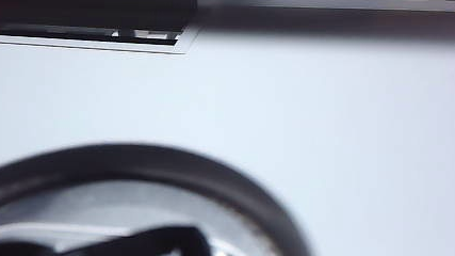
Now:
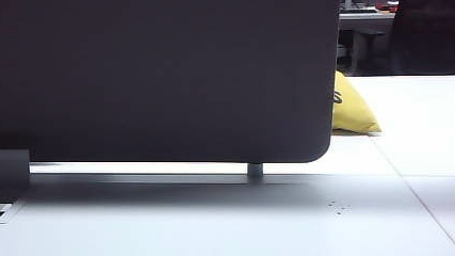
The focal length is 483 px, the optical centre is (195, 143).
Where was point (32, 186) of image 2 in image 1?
[199, 8]
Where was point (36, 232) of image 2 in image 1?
[229, 67]
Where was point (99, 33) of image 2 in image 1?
out of view
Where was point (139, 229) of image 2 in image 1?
[377, 71]
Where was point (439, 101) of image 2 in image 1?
out of view
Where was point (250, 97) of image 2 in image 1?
out of view
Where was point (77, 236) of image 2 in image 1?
[289, 75]
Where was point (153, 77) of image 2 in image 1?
out of view
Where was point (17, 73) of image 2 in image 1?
out of view
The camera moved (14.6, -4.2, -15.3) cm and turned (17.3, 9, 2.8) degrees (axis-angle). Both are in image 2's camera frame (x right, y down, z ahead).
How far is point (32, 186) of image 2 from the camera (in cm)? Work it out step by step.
Same point in image 1: (199, 8)
Lens distortion: small
Corrected for the turn = (199, 8) rotated by (-17.3, -9, -2.8) degrees = (120, 159)
Disparity in x = 120 - 32 = 88 px
Pixels from centre = 120 - 195 = -75 px
Depth = (focal length * move right - pixels from centre * move ahead) / disparity = (483 * 14.6 - (-75) * (-15.3)) / 88 = (7051.8 - 1147.5) / 88 = 5904.3 / 88 = 67.1 cm
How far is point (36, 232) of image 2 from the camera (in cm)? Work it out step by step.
Same point in image 1: (229, 67)
Lens distortion: small
Corrected for the turn = (229, 67) rotated by (-17.3, -9, -2.8) degrees = (152, 215)
Disparity in x = 152 - 36 = 116 px
Pixels from centre = 152 - 195 = -43 px
Depth = (focal length * move right - pixels from centre * move ahead) / disparity = (483 * 14.6 - (-43) * (-15.3)) / 116 = (7051.8 - 657.9) / 116 = 6393.9 / 116 = 55.1 cm
